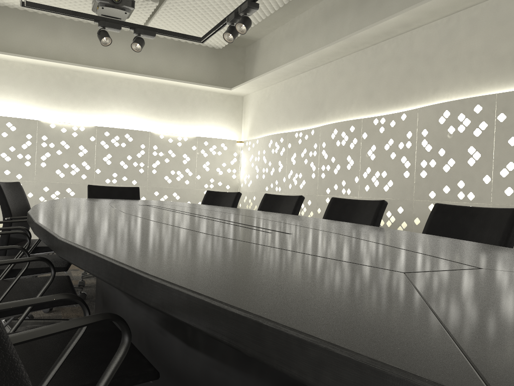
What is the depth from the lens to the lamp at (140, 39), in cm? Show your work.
Edges: (142, 28), (137, 52)
Real size across the line of sight ≈ 20.3 cm
Apparent size = √((142 − 137)² + (52 − 28)²) = 25 px
Focal length ≈ 450 px
Distance from the camera = focal length × real size ÷ apparent size = 450 × 20.3 ÷ 25 = 365.4 cm
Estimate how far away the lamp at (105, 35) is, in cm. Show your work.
Edges: (105, 21), (105, 46)
Real size across the line of sight ≈ 20.3 cm
Apparent size = 46 − 21 = 25 px
Distance from the camera = focal length × real size ÷ apparent size = 450 × 20.3 ÷ 25 = 365.4 cm
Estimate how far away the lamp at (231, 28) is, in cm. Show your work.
Edges: (235, 8), (230, 43)
Real size across the line of sight ≈ 26.1 cm
Apparent size = √((235 − 230)² + (43 − 8)²) = 35 px
Distance from the camera = focal length × real size ÷ apparent size = 450 × 26.1 ÷ 35 = 335.6 cm
